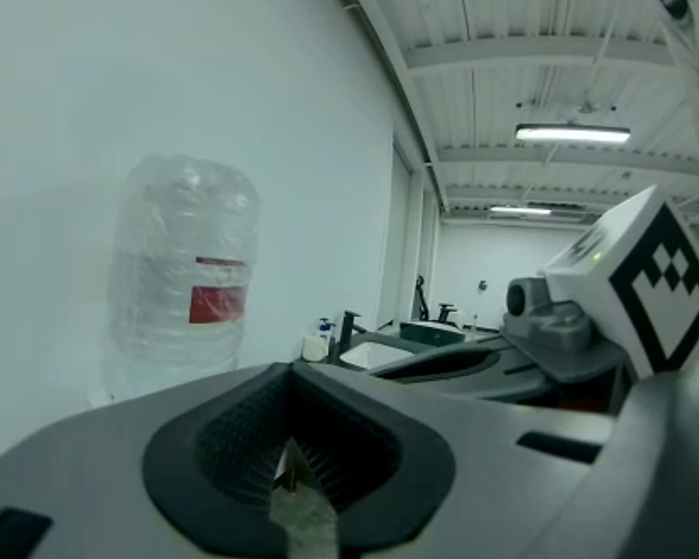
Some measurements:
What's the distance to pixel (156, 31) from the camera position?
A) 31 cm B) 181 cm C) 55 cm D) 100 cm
A
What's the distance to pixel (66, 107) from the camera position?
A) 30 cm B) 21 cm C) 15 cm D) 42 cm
B
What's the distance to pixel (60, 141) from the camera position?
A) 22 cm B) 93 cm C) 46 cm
A
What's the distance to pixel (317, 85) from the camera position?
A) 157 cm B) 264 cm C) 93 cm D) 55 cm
C
